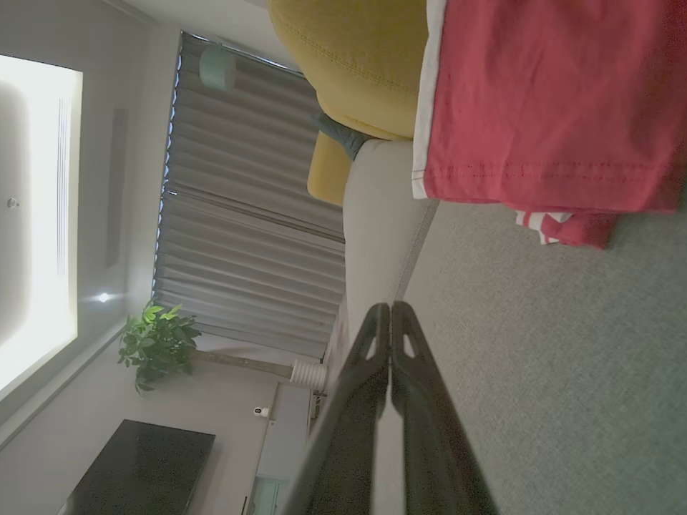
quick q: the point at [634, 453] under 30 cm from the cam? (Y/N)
Y.

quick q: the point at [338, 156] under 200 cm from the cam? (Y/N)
N.

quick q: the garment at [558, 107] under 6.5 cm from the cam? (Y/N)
N.

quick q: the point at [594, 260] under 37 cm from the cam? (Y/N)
Y.

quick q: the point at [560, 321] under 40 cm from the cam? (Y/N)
Y.

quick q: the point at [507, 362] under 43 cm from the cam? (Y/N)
Y.

